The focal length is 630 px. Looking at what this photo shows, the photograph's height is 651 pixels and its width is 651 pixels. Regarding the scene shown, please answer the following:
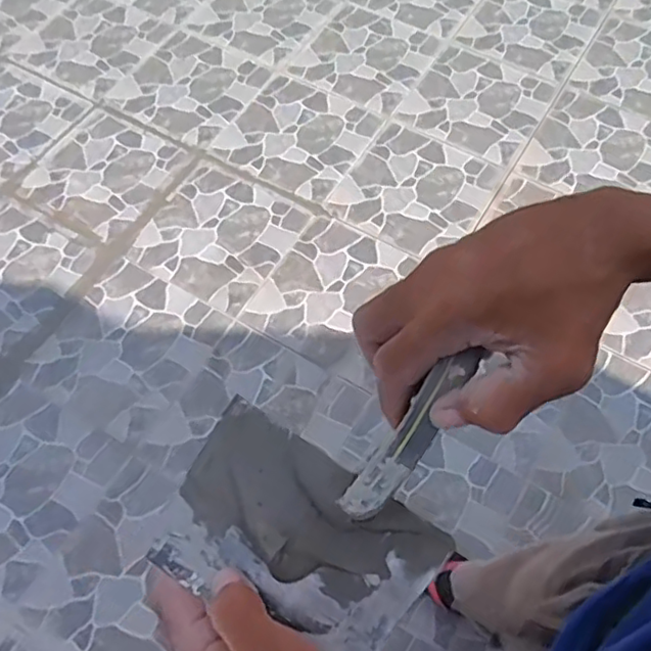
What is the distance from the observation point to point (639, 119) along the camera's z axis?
73.25 inches

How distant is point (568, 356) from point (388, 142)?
1.647m

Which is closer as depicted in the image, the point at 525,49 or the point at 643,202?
the point at 643,202

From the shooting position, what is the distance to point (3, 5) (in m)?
2.003

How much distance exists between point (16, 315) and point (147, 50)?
2.867 ft

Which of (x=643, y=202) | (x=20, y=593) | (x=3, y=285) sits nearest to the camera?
(x=643, y=202)

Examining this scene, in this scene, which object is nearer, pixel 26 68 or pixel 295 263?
pixel 295 263

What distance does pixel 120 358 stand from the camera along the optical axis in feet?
5.088

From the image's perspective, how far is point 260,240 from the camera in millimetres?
1680

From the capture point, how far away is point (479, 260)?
11.05 inches

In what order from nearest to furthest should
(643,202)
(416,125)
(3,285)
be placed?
(643,202) → (3,285) → (416,125)

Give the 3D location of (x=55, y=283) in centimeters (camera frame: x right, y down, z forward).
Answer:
(-67.6, -10.6, 164.2)

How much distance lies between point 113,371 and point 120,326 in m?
0.114

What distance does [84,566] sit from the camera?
1.366 meters

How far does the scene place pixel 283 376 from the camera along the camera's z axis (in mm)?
1543

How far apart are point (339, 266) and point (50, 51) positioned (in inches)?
44.43

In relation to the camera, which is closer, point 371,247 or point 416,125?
point 371,247

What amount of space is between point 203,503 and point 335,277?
4.279 feet

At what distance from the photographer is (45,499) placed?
143.1cm

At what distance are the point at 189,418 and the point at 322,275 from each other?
480 millimetres

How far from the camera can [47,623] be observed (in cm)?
132.1

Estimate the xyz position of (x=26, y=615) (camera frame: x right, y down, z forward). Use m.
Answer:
(-0.603, 0.587, 1.331)

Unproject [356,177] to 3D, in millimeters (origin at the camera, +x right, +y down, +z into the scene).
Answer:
(87, -412, 1753)
